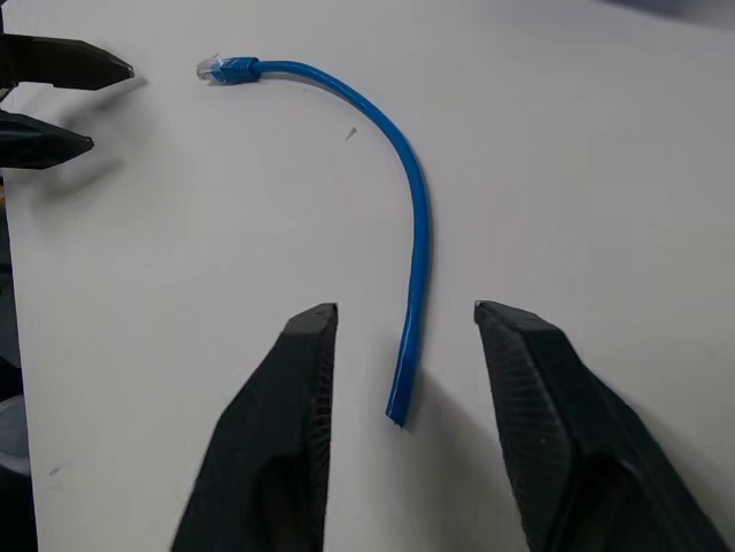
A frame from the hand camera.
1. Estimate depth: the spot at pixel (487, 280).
about 12.9 centimeters
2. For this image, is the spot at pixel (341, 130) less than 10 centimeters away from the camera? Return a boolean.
false
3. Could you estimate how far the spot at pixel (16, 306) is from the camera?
about 22.3 centimeters
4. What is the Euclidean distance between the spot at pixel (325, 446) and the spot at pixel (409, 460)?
about 4.5 centimeters
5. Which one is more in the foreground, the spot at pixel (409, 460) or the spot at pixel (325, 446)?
the spot at pixel (325, 446)
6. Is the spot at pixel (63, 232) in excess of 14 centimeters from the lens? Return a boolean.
true
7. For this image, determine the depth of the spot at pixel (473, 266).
about 13.3 centimeters
